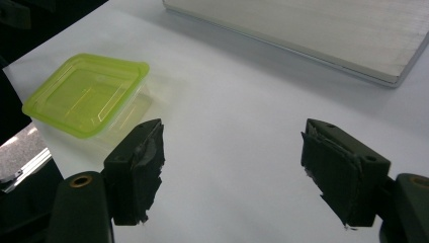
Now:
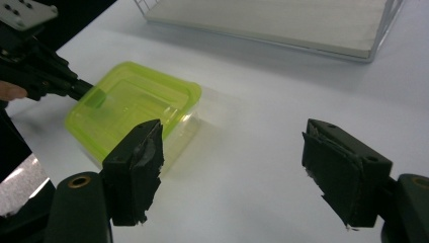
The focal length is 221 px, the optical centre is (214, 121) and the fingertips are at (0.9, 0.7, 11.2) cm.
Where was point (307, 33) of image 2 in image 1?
[333, 48]
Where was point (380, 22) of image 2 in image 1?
[418, 48]
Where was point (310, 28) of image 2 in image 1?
[337, 43]
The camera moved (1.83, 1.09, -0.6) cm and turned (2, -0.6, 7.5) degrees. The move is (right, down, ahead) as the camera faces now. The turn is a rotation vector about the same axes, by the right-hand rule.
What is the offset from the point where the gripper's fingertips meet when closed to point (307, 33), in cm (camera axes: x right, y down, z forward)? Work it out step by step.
In image 1: (333, 48)
Lens distortion: small
With the camera's turn undone = (333, 48) rotated by (-2, 0.6, -7.5) degrees = (325, 41)
Shift in x = 325 − 307 = 18 px
Pixels from centre = 325 − 214 = 111 px
Depth = (focal length × move right − pixels from centre × move ahead) / shift = (221 × 1.83 − 111 × (-0.6)) / 18 = (404.43 − (-66.6)) / 18 = 471.03 / 18 = 26.2 cm
Right of the camera = (x − centre x) × depth / focal length = (307 − 214) × 26.2 / 221 = 11.0 cm
Down from the camera = (y − centre y) × depth / focal length = (33 − 121) × 26.2 / 221 = -10.4 cm
Offset = (right, down, depth) − fingertips = (11.0, -10.4, 26.2) − (0.9, 0.7, 11.2) = (10.1, -11.1, 15.0) cm
Is that point where the fingertips would close? no
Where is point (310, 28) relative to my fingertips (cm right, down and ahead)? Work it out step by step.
In image 1: (337, 43)
Lens distortion: small
With the camera's turn undone = (337, 43) rotated by (-2, 0.6, -7.5) degrees = (328, 36)
Shift in x = 328 − 310 = 18 px
Pixels from centre = 328 − 214 = 114 px
Depth = (focal length × move right − pixels from centre × move ahead) / shift = (221 × 1.83 − 114 × (-0.6)) / 18 = (404.43 − (-68.4)) / 18 = 472.83 / 18 = 26.3 cm
Right of the camera = (x − centre x) × depth / focal length = (310 − 214) × 26.3 / 221 = 11.4 cm
Down from the camera = (y − centre y) × depth / focal length = (28 − 121) × 26.3 / 221 = -11.1 cm
Offset = (right, down, depth) − fingertips = (11.4, -11.1, 26.3) − (0.9, 0.7, 11.2) = (10.5, -11.8, 15.1) cm
Is that point where the fingertips would close? no
